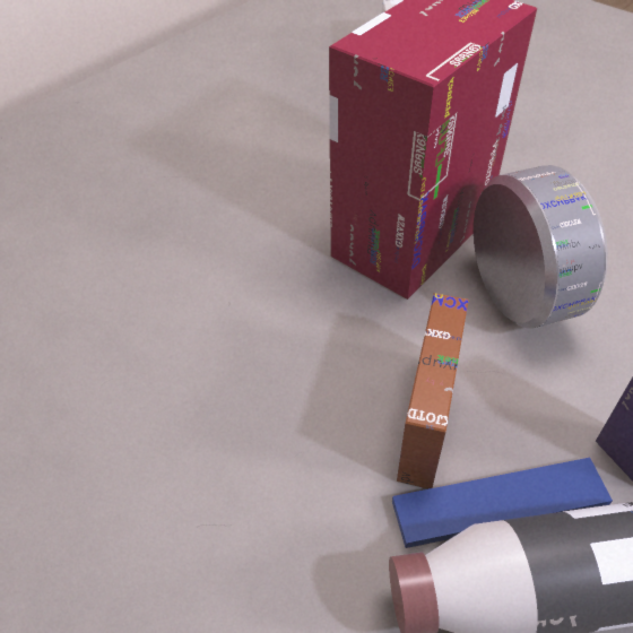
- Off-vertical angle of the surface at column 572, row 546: 86°
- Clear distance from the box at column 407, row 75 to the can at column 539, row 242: 0.8 centimeters
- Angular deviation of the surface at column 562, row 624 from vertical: 20°
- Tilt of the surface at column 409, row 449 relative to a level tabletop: 90°
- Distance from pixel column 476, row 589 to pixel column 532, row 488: 7.8 centimeters
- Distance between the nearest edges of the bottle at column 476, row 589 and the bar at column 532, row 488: 1.0 centimeters
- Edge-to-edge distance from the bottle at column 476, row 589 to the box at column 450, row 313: 3.1 centimeters
